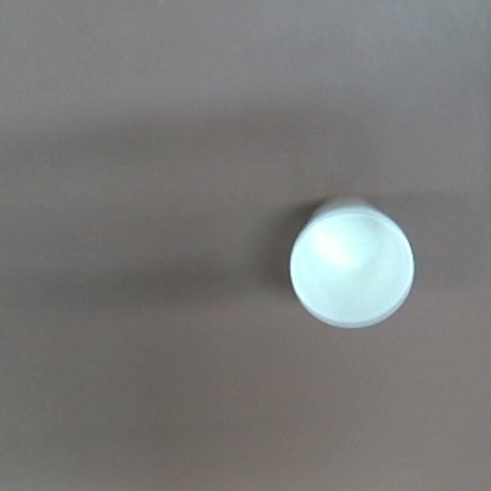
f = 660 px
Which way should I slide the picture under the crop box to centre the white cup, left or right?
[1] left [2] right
1
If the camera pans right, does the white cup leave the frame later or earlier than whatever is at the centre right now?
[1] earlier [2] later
2
